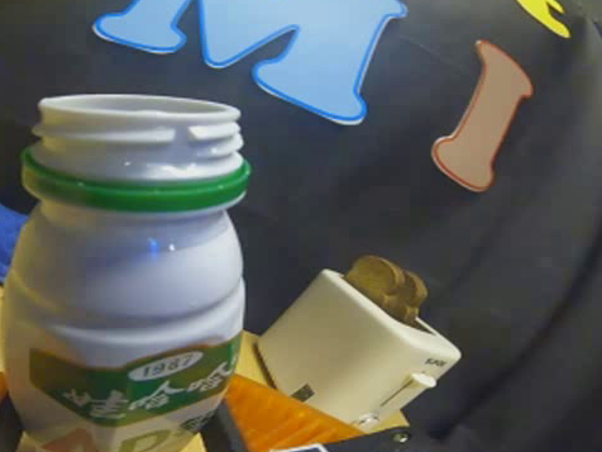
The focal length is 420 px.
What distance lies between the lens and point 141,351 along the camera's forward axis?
0.073 metres

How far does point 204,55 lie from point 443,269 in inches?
19.78

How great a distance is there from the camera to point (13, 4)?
0.345 m

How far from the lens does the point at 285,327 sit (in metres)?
0.529

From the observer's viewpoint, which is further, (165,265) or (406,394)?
(406,394)

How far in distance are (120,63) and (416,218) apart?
0.470 m

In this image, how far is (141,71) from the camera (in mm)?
430

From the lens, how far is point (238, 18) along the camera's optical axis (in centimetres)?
44.3

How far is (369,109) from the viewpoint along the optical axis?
52.5cm

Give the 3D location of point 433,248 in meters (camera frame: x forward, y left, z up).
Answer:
(0.623, -0.217, -0.038)

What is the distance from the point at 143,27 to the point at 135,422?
19.07 inches

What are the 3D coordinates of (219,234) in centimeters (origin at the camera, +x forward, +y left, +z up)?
(8.5, 1.7, -0.2)

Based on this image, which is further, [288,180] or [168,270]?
[288,180]

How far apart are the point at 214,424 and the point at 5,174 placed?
0.490 meters

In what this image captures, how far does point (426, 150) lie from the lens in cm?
56.8

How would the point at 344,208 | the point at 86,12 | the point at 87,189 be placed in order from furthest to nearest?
the point at 344,208 → the point at 86,12 → the point at 87,189

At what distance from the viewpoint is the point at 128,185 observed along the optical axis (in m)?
0.064

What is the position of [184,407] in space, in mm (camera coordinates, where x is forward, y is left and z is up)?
(93, 26, -53)

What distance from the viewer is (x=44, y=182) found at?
62mm

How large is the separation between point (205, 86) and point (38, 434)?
0.457m

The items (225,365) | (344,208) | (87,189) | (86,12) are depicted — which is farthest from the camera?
(344,208)

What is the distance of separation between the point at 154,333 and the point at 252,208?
45.1 centimetres
